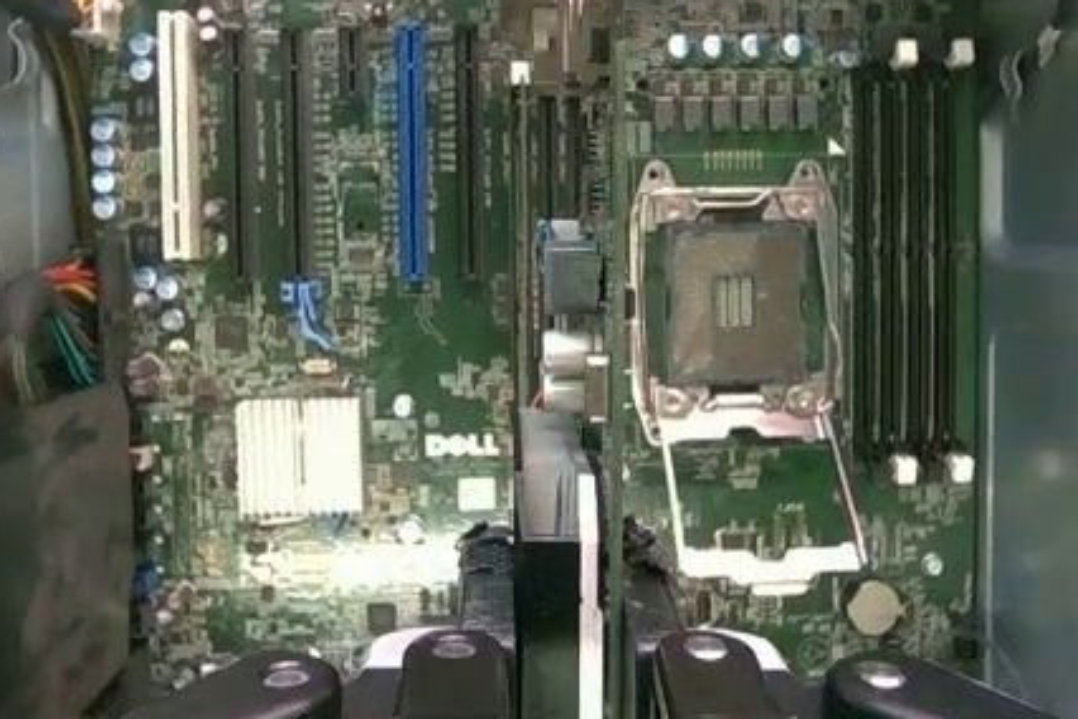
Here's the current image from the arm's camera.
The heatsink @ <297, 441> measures 4.3 centimeters across.
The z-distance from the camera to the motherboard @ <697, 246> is 36.0 centimeters.
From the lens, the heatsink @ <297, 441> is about 35.4 centimeters away.
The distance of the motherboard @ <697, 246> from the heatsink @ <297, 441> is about 15.9 centimeters.
